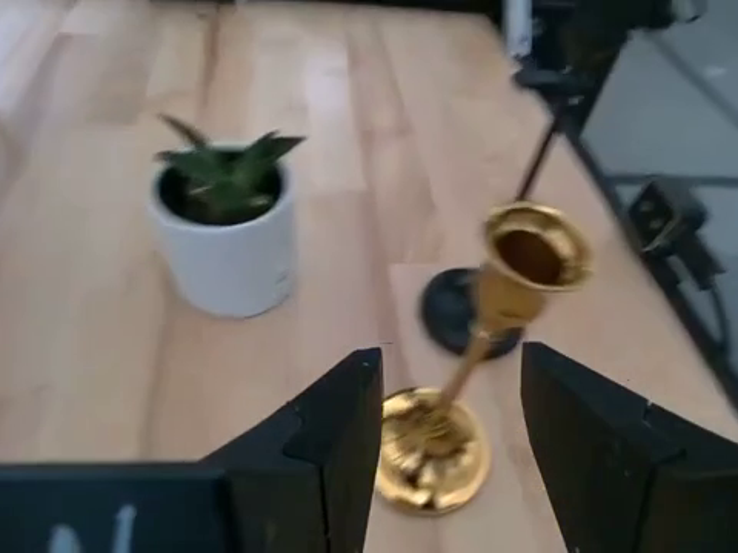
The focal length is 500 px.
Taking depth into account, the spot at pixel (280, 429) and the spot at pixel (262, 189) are 22.4 cm apart.
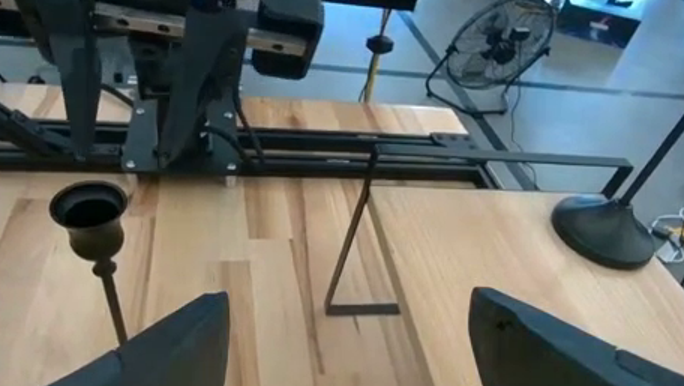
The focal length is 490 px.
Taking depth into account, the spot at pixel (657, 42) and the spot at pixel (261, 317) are 451.7 cm apart.
